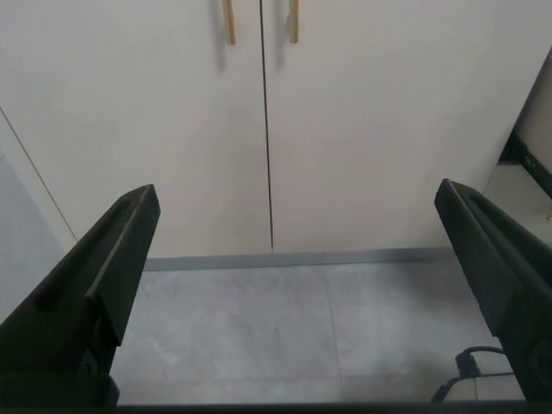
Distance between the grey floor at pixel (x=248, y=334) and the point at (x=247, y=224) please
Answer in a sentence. The real-world distance between the grey floor at pixel (x=248, y=334) and the point at (x=247, y=224) is approximately 24.9 cm.
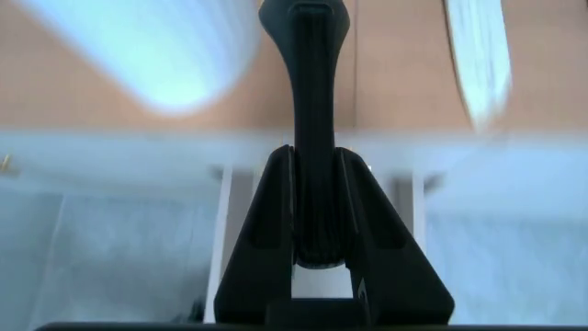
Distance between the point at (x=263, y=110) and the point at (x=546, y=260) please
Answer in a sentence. The real-world distance between the point at (x=263, y=110) and the point at (x=546, y=260) is approximately 109.3 cm.
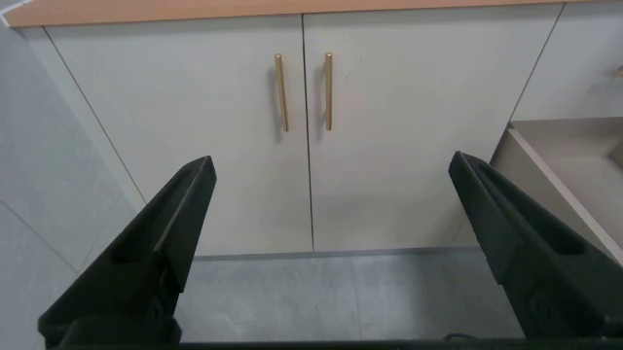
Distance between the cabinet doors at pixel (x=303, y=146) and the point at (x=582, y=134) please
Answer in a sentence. The real-world distance between the cabinet doors at pixel (x=303, y=146) and the point at (x=582, y=134) is approximately 65.7 cm.
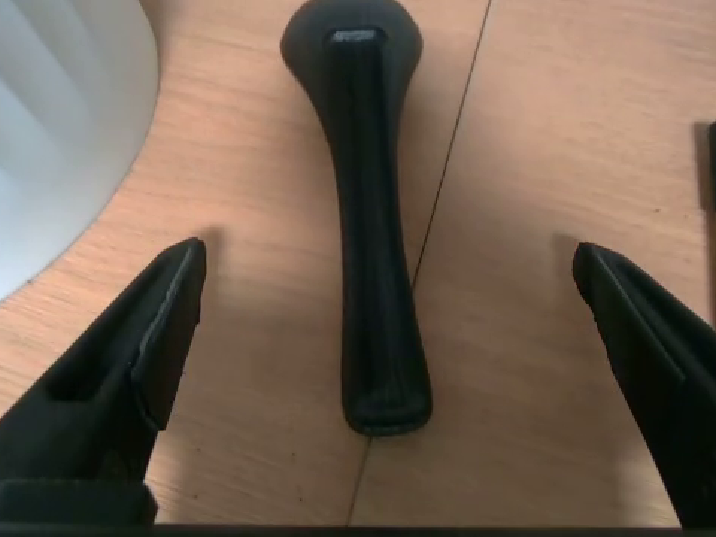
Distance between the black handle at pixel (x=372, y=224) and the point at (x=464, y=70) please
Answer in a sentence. The real-world distance between the black handle at pixel (x=372, y=224) and the point at (x=464, y=70) is approximately 7.7 cm.
